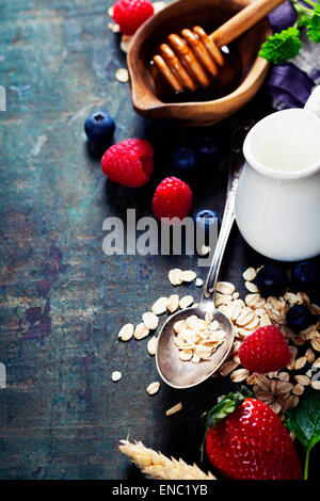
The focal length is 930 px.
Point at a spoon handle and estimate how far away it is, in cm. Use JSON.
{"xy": [228, 207], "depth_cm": 45.2}
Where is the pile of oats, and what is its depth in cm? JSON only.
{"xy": [197, 338], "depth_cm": 42.1}
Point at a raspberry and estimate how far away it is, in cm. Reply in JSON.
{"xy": [265, 351], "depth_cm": 40.4}
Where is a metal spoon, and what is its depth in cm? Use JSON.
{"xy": [207, 304], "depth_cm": 43.3}
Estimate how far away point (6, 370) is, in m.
0.432
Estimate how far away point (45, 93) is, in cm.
51.1
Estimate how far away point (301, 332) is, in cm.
42.5
